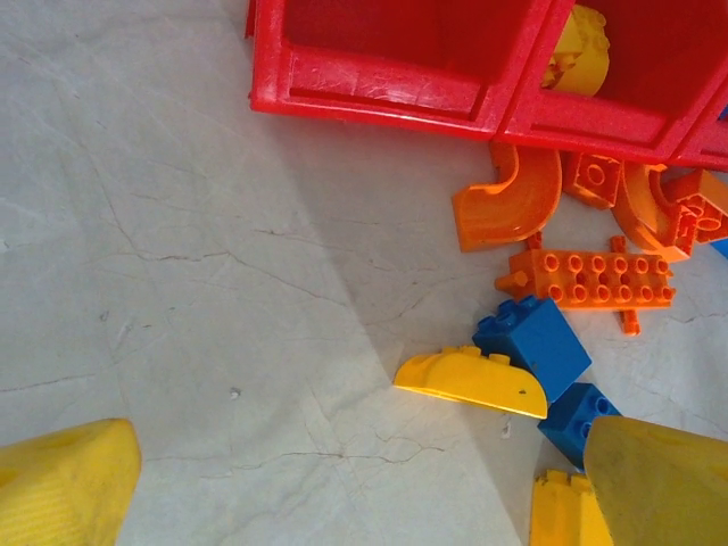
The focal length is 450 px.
Operator: I want to know how far point (139, 173) is from the camera. Reply in plain English.
Robot: Looks like 19.2cm.
Operator: what depth is the yellow wedge @ (472, 381) at
Reply in plain English.
Robot: Estimated at 19.0cm.
Operator: Need depth of point (146, 321) from the camera. Reply in plain English.
Robot: Maybe 18.2cm.
Operator: Find the distance between point (479, 257) and the camera. Reply in plain English.
Robot: Depth: 24.2cm.
Operator: I'm wondering how far point (332, 163) is from the yellow wedge @ (472, 381). Reply in plain English.
Robot: Close to 12.3cm.
